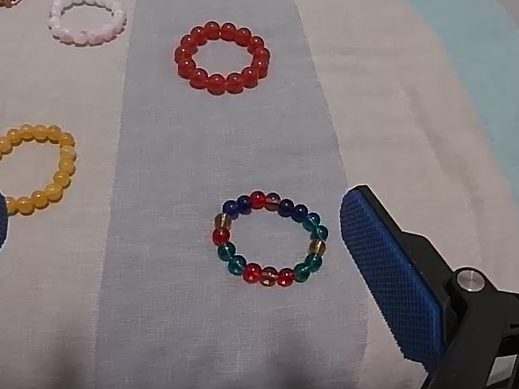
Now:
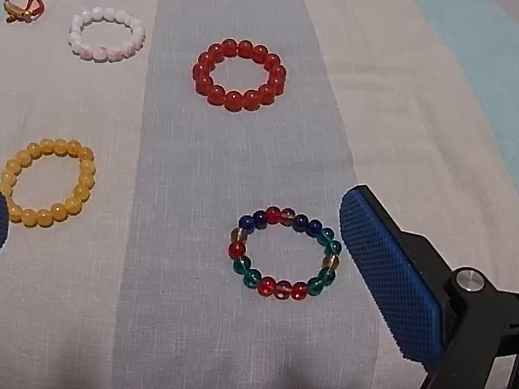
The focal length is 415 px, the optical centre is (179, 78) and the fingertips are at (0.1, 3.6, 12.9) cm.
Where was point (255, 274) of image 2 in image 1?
[240, 260]
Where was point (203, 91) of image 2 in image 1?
[185, 74]
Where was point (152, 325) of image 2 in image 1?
[134, 314]
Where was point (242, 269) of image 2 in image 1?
[226, 255]
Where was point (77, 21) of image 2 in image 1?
[57, 5]
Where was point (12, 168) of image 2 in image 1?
out of view
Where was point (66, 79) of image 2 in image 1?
[45, 64]
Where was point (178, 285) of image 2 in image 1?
[161, 273]
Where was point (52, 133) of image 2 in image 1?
[31, 119]
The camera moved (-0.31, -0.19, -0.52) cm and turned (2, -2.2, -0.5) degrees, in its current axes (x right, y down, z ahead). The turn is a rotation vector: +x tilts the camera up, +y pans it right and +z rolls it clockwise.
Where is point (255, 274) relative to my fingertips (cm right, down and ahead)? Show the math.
Match in image 1: (240, 260)
Lens distortion: too large to triangulate
Depth ≈ 20.9 cm
Right of the camera ≈ 4.2 cm
Down from the camera ≈ 10.9 cm
From the fingertips = (right, down, depth) − fingertips = (4.2, 10.9, 20.9) − (0.1, 3.6, 12.9) = (4.1, 7.3, 8.0) cm
Between the fingers? no
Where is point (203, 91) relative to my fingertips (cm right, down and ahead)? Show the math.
Match in image 1: (185, 74)
Lens distortion: small
With the camera's turn undone = (185, 74) rotated by (-2, 2.2, 0.5) degrees = (201, 89)
Parallax in x = 201 − 203 = -2 px, too small to triangulate
Depth ≈ 31.5 cm
Right of the camera = (x − centre x) × depth / focal length = (203 − 179) × 31.5 / 415 = 1.8 cm
Down from the camera = (y − centre y) × depth / focal length = (91 − 78) × 31.5 / 415 = 1.0 cm
From the fingertips = (right, down, depth) − fingertips = (1.8, 1.0, 31.5) − (0.1, 3.6, 12.9) = (1.7, -2.6, 18.6) cm
Between the fingers? no
